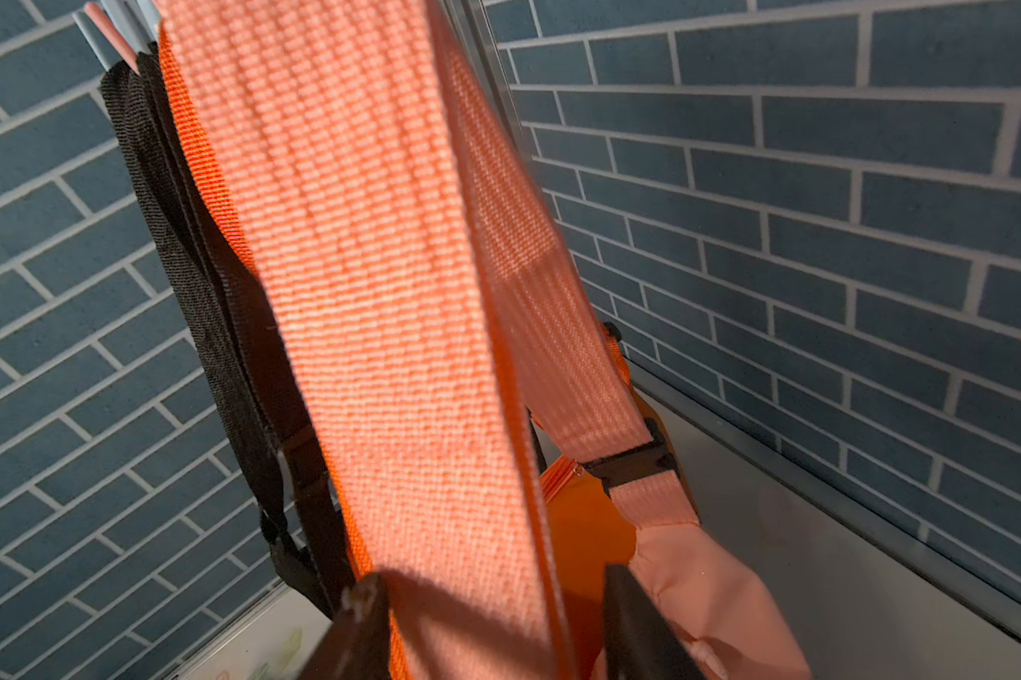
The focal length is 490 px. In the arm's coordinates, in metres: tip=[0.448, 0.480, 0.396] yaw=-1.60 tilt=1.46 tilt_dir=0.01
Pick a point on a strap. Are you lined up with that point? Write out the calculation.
Strap: pixel (365, 231)
Where the gripper would land if lowered vertically: (485, 587)
Error right in the picture ≈ 0.007 m, ignoring height (the point only appears left of the landing spot because of the viewpoint)
Error up in the picture ≈ 0.009 m
Picture right, in the arm's axes = (cos(yaw), sin(yaw)) = (cos(-1.60), sin(-1.60)) = (-0.029, -1.000)
Picture up, in the arm's axes = (-sin(yaw), cos(yaw)) = (1.000, -0.029)
Move = error right × picture right + error up × picture up = 0.007 × (-0.029, -1.000) + 0.009 × (1.000, -0.029) = (0.009, -0.007) m
Target = tip + move = (0.448, 0.480) + (0.009, -0.007) = (0.457, 0.473) m
Distance to move = √(0.009² + (-0.007)²) = 0.011 m
Lined up (within 0.02 m)? 0.011 < 0.02, so yes
